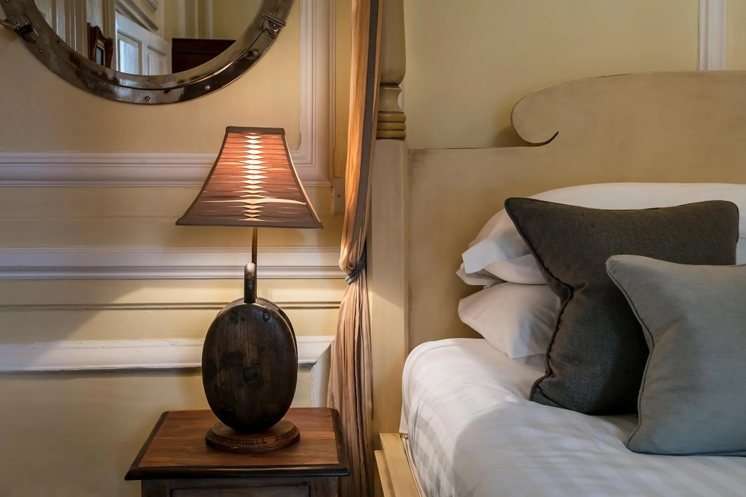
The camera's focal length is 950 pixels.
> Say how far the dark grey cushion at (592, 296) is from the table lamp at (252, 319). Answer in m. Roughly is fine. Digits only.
0.7
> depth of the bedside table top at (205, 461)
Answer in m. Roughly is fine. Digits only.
2.0
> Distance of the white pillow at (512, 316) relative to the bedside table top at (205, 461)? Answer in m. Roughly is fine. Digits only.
0.7
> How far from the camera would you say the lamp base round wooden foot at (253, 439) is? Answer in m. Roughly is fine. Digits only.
2.0
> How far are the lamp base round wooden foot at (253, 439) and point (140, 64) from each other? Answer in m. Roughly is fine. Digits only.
1.1
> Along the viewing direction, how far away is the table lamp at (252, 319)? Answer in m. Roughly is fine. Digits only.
2.1
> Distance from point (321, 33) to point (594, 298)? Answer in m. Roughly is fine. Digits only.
1.1
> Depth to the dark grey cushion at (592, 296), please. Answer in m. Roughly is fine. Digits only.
1.8
